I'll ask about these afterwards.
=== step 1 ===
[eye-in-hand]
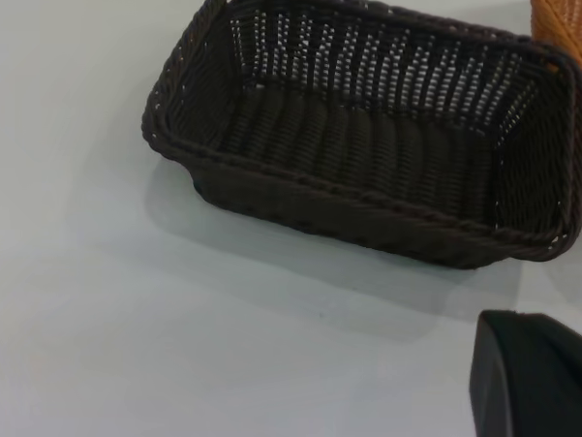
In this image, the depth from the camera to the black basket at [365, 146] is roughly 534 mm.
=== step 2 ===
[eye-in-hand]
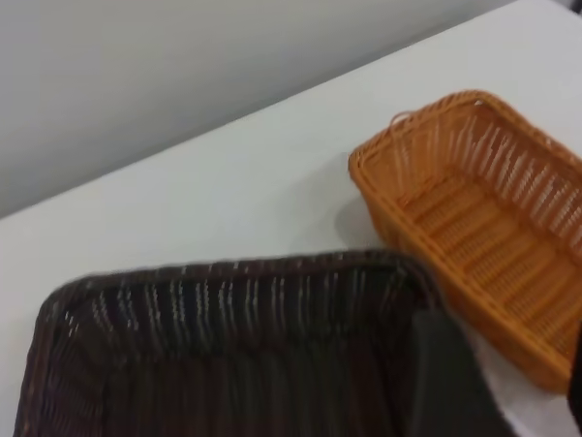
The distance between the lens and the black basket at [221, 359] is 521 mm.
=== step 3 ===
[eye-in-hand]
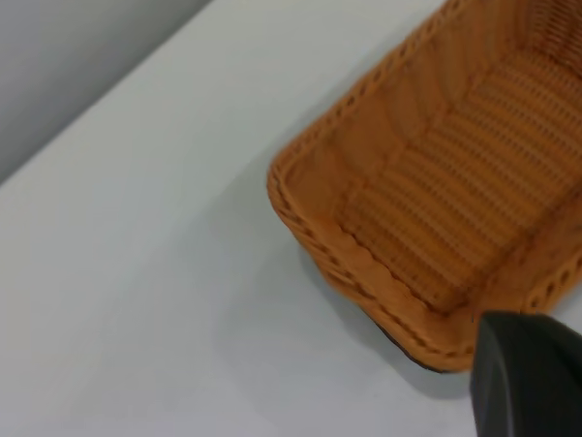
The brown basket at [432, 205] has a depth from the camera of 502 mm.
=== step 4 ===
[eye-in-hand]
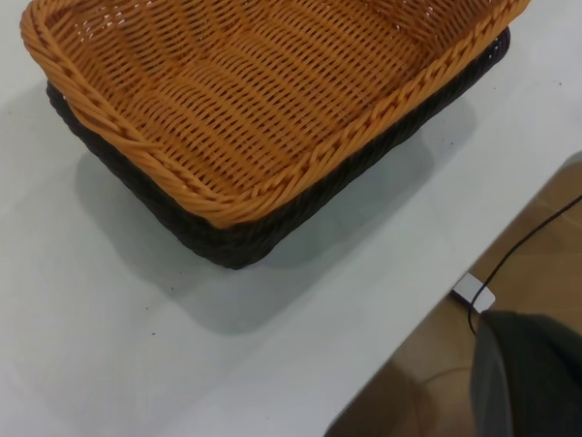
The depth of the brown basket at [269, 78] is 474 mm.
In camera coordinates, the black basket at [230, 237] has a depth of 350 mm.
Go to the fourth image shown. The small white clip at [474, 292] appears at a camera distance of 1335 mm.
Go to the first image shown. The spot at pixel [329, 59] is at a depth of 527 mm.
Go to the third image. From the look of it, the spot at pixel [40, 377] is 584 mm from the camera.
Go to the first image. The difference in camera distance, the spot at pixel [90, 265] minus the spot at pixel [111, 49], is -134 mm.
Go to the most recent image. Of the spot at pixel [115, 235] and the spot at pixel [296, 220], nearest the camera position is the spot at pixel [296, 220].
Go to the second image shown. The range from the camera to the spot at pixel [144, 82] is 633 mm.
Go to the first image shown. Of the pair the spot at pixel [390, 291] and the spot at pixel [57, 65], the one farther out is the spot at pixel [57, 65].
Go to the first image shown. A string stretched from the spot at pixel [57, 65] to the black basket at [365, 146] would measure 305 mm.
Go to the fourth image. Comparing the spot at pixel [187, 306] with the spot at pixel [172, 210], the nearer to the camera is the spot at pixel [172, 210].
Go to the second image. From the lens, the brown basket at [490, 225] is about 629 mm away.
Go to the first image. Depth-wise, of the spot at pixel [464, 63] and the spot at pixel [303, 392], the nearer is the spot at pixel [303, 392].
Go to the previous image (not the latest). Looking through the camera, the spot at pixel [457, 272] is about 477 mm away.
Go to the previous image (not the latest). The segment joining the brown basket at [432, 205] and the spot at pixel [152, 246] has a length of 284 mm.
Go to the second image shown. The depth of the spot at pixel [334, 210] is 655 mm.
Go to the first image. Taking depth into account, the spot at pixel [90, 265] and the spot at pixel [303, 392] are 190 mm apart.
